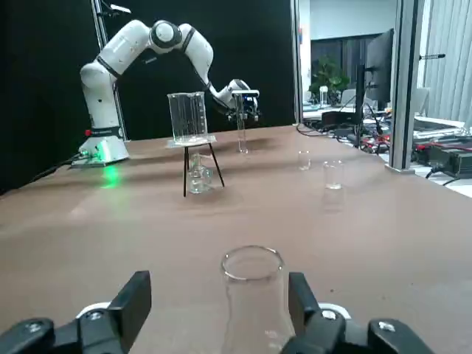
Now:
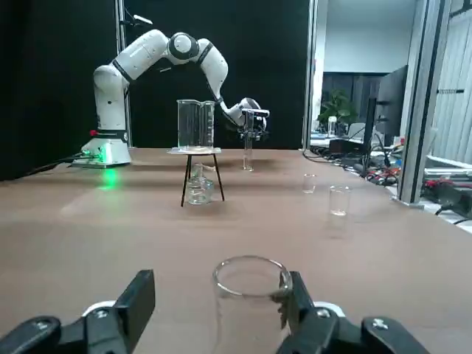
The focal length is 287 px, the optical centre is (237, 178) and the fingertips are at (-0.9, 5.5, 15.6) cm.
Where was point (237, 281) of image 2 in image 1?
[242, 268]
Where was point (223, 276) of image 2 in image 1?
[229, 266]
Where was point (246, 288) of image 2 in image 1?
[249, 273]
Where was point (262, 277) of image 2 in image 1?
[261, 262]
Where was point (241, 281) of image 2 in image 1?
[245, 267]
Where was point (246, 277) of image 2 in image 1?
[247, 265]
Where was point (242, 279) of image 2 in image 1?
[246, 266]
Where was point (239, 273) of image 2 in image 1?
[242, 262]
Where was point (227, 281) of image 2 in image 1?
[233, 269]
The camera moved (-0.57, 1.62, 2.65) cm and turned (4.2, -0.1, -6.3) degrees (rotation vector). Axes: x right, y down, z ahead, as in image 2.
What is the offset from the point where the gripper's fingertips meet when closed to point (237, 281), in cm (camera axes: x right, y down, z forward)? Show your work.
Same point in image 1: (242, 268)
Lens distortion: small
Without the rotation = (242, 268) rotated by (-4.2, 0.1, 6.3) degrees = (231, 292)
Parallax in y = 292 - 281 = 11 px
Pixels from centre = 292 - 178 = 114 px
Depth = (focal length × move down - pixels from centre × move ahead) / parallax = (287 × 1.62 - 114 × 2.65) / 11 = (464.94 - 302.1) / 11 = 162.84 / 11 = 14.8 cm
Right of the camera = (x - centre x) × depth / focal length = (237 - 237) × 14.8 / 287 = 0.0 cm
Down from the camera = (y - centre y) × depth / focal length = (281 - 178) × 14.8 / 287 = 5.3 cm
From the fingertips = (right, down, depth) - fingertips = (0.0, 5.3, 14.8) - (-0.9, 5.5, 15.6) = (0.9, -0.2, -0.8) cm
Is that point where the fingertips would close? yes
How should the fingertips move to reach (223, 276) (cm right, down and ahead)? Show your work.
Same point in image 1: (229, 266)
Lens distortion: small
Without the rotation = (229, 266) rotated by (-4.2, 0.1, 6.3) degrees = (218, 288)
Parallax in y = 288 - 276 = 12 px
Pixels from centre = 288 - 178 = 110 px
Depth = (focal length × move down - pixels from centre × move ahead) / parallax = (287 × 1.62 - 110 × 2.65) / 12 = (464.94 - 291.5) / 12 = 173.44 / 12 = 14.5 cm
Right of the camera = (x - centre x) × depth / focal length = (223 - 237) × 14.5 / 287 = -0.7 cm
Down from the camera = (y - centre y) × depth / focal length = (276 - 178) × 14.5 / 287 = 5.0 cm
From the fingertips = (right, down, depth) - fingertips = (-0.7, 5.0, 14.5) - (-0.9, 5.5, 15.6) = (0.2, -0.5, -1.1) cm
Is that point where the fingertips would close? yes
